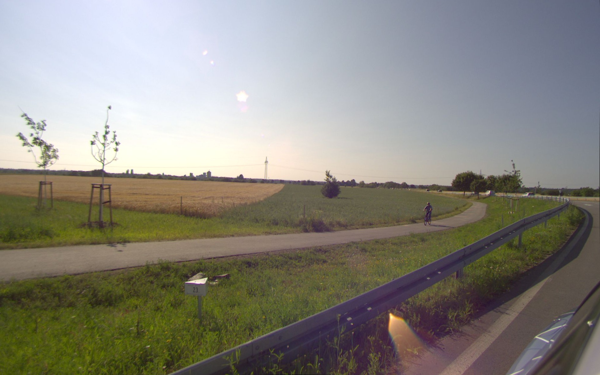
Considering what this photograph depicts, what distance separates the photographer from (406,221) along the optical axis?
24.9 meters

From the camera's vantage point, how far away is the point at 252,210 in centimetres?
2213

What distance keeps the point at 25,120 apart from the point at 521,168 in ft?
152

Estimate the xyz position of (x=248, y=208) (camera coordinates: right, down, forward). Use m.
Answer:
(-3.41, 1.71, 22.26)

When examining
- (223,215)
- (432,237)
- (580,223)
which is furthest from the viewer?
(223,215)

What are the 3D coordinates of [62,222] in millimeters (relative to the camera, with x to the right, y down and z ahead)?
(-10036, 1599, 13340)

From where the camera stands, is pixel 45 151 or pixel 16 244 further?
pixel 45 151

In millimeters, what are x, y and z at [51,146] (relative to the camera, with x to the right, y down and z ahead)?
(-15904, -2370, 20145)

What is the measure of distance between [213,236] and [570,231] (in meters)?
12.5

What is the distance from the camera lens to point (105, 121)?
13908 millimetres

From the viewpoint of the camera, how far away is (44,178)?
773 inches

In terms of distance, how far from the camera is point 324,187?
249 feet

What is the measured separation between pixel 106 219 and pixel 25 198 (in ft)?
64.0

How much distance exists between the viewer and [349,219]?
67.2ft

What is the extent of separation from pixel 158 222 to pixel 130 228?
206 centimetres

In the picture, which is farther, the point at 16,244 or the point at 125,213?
the point at 125,213

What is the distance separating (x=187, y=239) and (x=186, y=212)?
8651mm

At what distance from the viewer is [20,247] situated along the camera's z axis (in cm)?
840

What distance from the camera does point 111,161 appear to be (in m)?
13.7

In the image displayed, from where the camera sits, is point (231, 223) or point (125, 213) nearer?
point (231, 223)

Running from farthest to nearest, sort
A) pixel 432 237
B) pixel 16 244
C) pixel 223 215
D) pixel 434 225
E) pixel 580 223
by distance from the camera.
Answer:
pixel 434 225 → pixel 223 215 → pixel 432 237 → pixel 580 223 → pixel 16 244

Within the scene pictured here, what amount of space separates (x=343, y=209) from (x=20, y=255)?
26.7 meters

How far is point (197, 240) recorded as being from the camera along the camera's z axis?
423 inches
